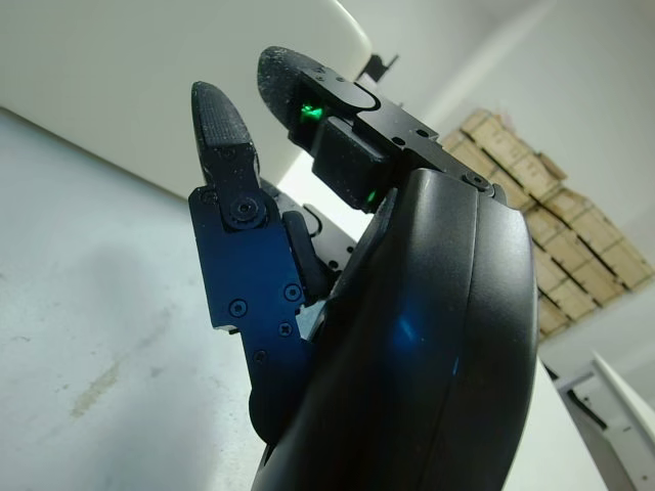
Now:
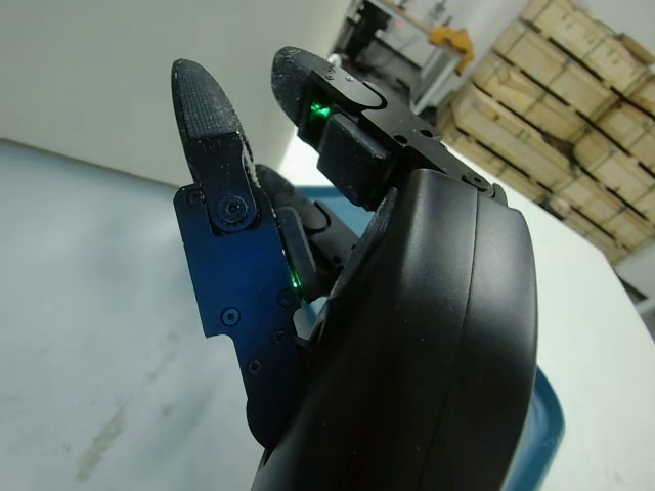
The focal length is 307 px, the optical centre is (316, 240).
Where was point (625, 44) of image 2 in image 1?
[542, 161]
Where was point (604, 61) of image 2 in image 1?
[525, 172]
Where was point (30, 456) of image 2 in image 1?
[29, 388]
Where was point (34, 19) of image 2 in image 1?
[106, 37]
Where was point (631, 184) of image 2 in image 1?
[546, 276]
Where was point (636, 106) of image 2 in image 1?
[550, 211]
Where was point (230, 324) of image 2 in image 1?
on the gripper
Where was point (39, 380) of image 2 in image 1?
[45, 324]
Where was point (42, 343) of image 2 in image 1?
[51, 294]
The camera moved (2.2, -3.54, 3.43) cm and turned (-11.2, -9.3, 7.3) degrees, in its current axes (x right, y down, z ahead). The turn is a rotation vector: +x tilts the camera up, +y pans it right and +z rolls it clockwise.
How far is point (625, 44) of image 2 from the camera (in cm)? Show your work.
In image 1: (542, 161)
Lens distortion: too large to triangulate
Estimated depth ≈ 243.3 cm
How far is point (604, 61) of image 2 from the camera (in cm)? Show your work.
In image 1: (525, 172)
Lens distortion: too large to triangulate
Estimated depth ≈ 254.9 cm
